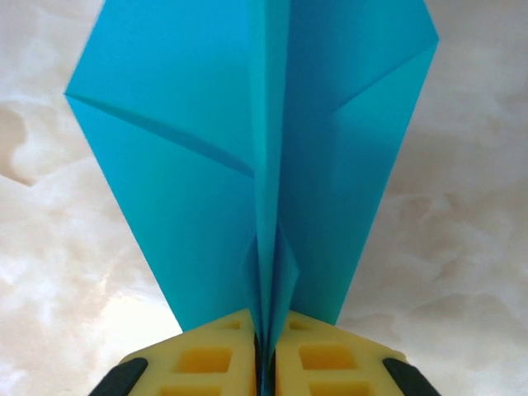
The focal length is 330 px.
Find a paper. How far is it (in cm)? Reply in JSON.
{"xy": [244, 123], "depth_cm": 7.8}
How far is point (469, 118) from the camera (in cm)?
9.9
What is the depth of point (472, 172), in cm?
10.1
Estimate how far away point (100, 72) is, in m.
0.077
